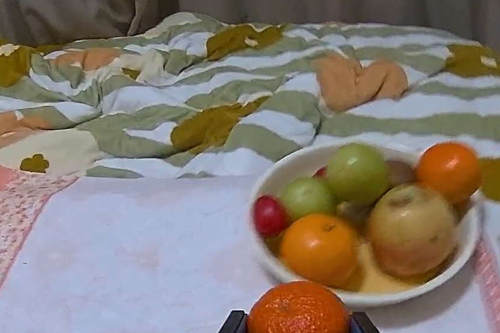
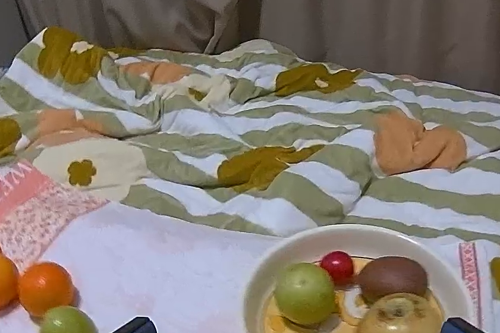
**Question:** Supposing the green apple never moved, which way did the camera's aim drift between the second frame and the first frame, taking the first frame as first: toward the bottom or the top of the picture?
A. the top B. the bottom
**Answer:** A.

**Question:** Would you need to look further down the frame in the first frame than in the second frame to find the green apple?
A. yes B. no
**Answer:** B.

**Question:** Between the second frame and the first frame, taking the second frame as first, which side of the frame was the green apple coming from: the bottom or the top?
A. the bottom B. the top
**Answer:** A.

